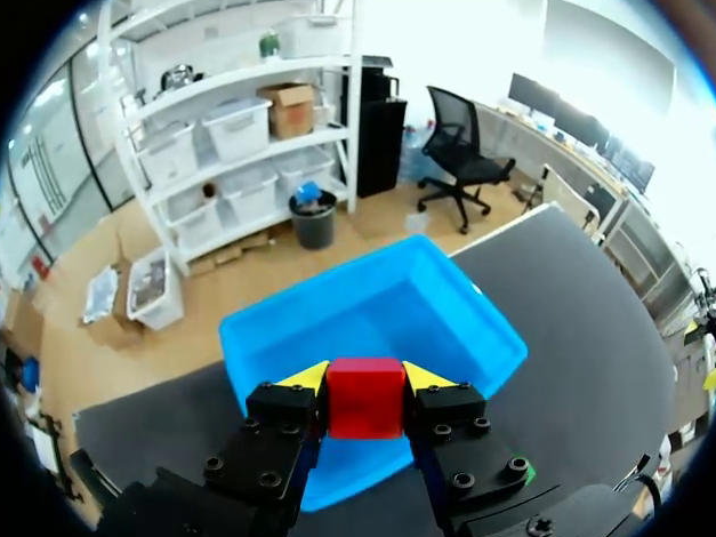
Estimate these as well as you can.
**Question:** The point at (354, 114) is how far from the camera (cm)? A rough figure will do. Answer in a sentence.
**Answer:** The point at (354, 114) lies at roughly 104 cm from the camera.

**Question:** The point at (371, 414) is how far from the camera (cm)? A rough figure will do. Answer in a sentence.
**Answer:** The point at (371, 414) lies at roughly 9 cm from the camera.

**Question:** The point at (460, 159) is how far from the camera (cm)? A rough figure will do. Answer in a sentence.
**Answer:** The point at (460, 159) lies at roughly 119 cm from the camera.

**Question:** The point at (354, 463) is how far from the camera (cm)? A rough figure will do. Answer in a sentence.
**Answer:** The point at (354, 463) lies at roughly 17 cm from the camera.

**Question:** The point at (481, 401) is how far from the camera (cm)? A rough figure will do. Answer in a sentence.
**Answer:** The point at (481, 401) lies at roughly 7 cm from the camera.

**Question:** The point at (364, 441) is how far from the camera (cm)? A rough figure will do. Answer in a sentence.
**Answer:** The point at (364, 441) lies at roughly 18 cm from the camera.

